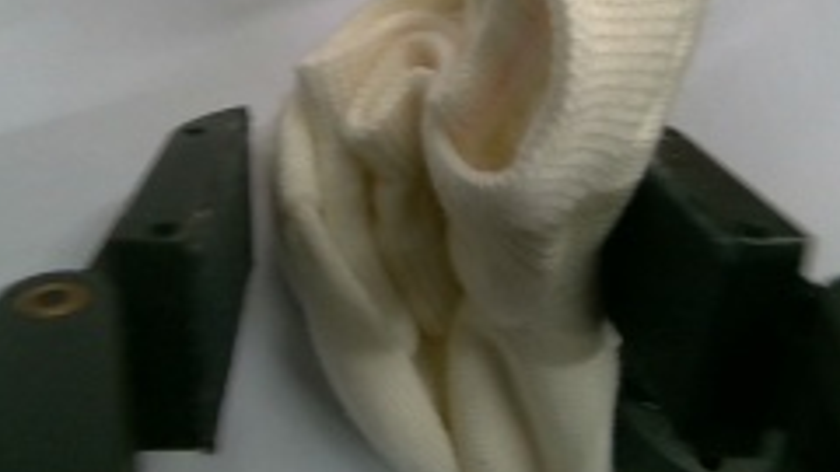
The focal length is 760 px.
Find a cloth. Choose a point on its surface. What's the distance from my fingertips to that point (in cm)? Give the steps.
Where the fingertips would meet: at (410, 173), depth ≈ 11.2 cm
Cloth: at (474, 117), depth ≈ 8.4 cm
Forward = object depth - fingertip depth = 8.4 - 11.2 = -2.8 cm
Right of the fingertips ≈ 0.5 cm
Down from the fingertips ≈ -0.7 cm
Distance = sqrt(forward^2 + right^2 + down^2) = sqrt((-2.8)^2 + 0.5^2 + (-0.7)^2) = 2.9 cm
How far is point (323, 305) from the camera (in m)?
0.09
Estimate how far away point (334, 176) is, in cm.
9.4
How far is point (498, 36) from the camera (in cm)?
8.1
